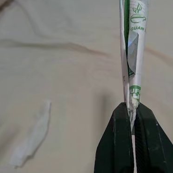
Prompt: What depth does the camera see the thin rolled white wrapper at <134, 45> at?
A) 4.2 inches
B) 6.4 inches
Response: A

Prompt: Estimate, in the real 3D scene, the distance from the spot at <86, 56> to the spot at <143, 1>.
A) 14.9 inches
B) 27.5 inches
Response: A

Prompt: What's the distance from my viewpoint to the spot at <86, 56>?
A) 19.4 inches
B) 40.0 inches
Response: A

